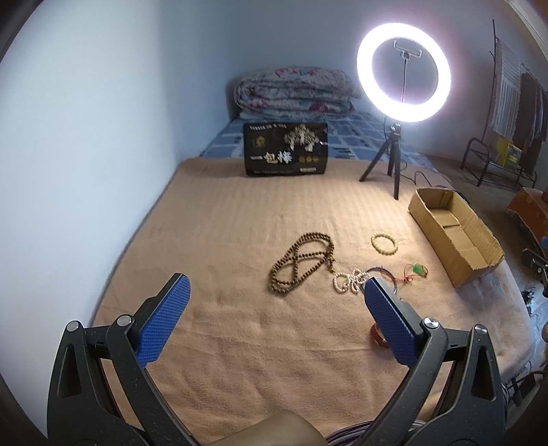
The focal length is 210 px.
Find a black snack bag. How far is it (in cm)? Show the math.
Pixel: (274, 148)
Edges: (243, 149), (327, 148)
Size in the image = sqrt((327 - 243)**2 + (149 - 148)**2) = 84 px
Real size ~ 23.3 cm
Distance = focal length * real size / size in the image = 210 * 23.3 / 84 = 58.2 cm
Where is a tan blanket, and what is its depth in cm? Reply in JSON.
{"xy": [246, 352], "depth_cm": 24.6}
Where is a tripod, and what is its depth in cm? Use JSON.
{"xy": [393, 143], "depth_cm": 48.2}
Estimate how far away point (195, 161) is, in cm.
65.8
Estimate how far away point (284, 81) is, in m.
1.003
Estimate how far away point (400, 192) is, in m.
0.539
